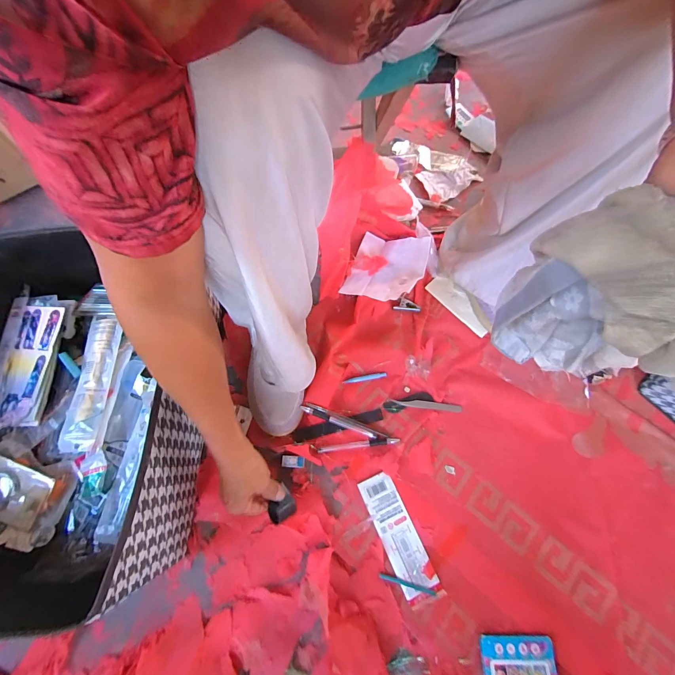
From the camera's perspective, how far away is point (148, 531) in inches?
12.78

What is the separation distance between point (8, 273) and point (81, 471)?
1.003ft

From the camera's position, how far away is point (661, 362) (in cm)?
16.5

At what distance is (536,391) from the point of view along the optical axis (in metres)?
0.531

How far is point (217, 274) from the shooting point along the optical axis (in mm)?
288

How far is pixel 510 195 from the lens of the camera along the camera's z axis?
1.229ft

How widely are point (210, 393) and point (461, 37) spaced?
444mm

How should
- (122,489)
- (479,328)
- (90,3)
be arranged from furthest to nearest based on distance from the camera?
(479,328)
(122,489)
(90,3)

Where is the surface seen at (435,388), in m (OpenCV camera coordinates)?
(0.167, 0.088, 0.535)

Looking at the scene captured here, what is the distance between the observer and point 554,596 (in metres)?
0.435

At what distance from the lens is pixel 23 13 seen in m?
0.098

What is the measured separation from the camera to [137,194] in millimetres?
162

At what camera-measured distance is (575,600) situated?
1.418 feet

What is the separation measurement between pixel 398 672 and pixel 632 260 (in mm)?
523

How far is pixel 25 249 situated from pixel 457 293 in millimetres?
712

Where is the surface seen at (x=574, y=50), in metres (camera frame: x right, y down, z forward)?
(0.199, -0.241, 0.262)

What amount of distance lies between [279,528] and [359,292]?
390 millimetres

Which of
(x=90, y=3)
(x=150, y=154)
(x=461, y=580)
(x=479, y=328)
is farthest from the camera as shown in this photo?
(x=479, y=328)

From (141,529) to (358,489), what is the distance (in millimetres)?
283

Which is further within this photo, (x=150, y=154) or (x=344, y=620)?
(x=344, y=620)

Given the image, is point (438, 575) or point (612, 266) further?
point (438, 575)

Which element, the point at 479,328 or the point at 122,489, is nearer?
the point at 122,489

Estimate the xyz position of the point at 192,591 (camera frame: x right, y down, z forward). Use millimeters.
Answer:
(-194, 339, 418)
